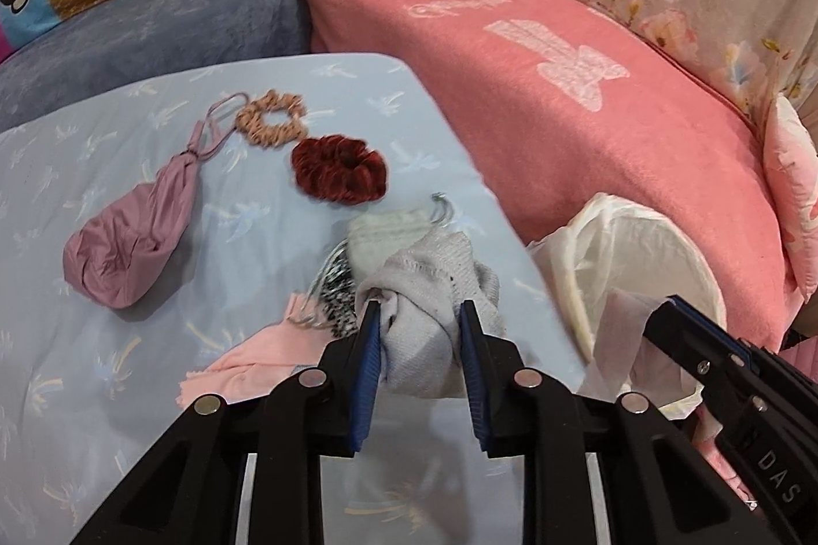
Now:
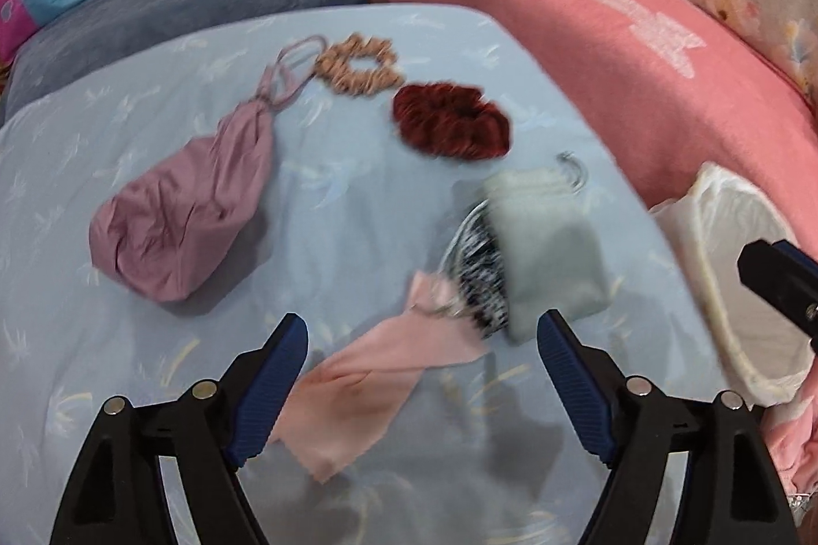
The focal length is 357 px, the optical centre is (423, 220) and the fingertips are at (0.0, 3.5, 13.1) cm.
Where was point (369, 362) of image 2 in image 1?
[253, 358]
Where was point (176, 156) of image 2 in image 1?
[126, 198]
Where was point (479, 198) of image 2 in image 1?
[344, 236]
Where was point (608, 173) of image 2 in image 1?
[486, 209]
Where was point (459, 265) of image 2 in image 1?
[322, 288]
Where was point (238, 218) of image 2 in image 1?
[167, 249]
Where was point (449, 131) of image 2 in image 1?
[330, 179]
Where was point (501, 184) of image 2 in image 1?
[362, 224]
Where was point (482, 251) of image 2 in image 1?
[340, 279]
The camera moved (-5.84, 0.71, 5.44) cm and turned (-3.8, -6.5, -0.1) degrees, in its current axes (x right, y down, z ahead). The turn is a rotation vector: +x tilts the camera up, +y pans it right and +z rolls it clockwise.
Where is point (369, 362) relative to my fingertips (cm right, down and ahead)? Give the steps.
Same point in image 1: (253, 358)
Lens distortion: too large to triangulate
Depth ≈ 15.4 cm
Right of the camera ≈ -2.5 cm
Down from the camera ≈ 6.6 cm
From the fingertips = (right, down, depth) - fingertips = (-2.5, 6.6, 15.4) - (0.0, 3.5, 13.1) = (-2.5, 3.1, 2.3) cm
Between the fingers? no
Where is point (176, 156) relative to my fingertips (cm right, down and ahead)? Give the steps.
Same point in image 1: (126, 198)
Lens distortion: too large to triangulate
Depth ≈ 18.1 cm
Right of the camera ≈ -15.5 cm
Down from the camera ≈ -4.0 cm
From the fingertips = (right, down, depth) - fingertips = (-15.5, -4.0, 18.1) - (0.0, 3.5, 13.1) = (-15.5, -7.5, 5.0) cm
Between the fingers? no
